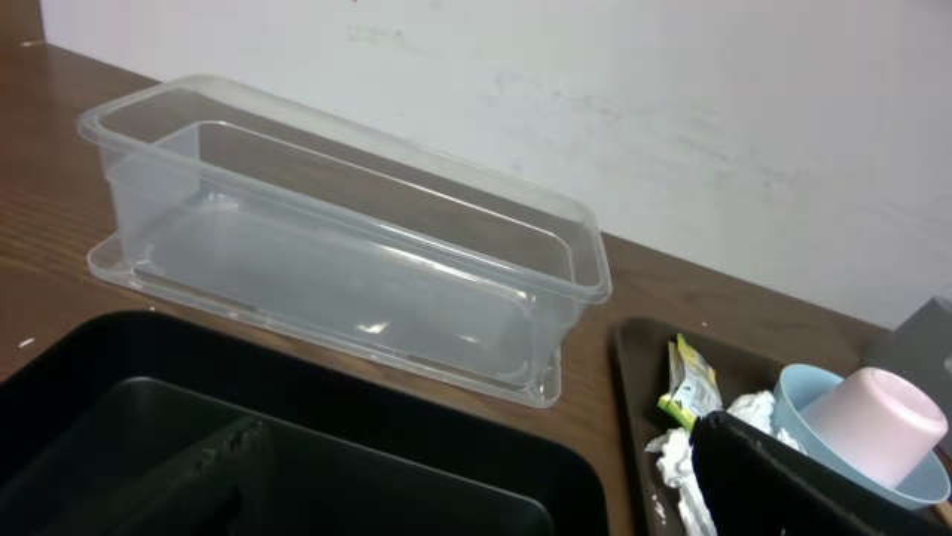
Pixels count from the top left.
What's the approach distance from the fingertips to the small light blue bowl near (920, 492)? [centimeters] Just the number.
15.2
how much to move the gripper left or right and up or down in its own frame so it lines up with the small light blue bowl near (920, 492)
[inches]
right by 11.6, then down by 8.0
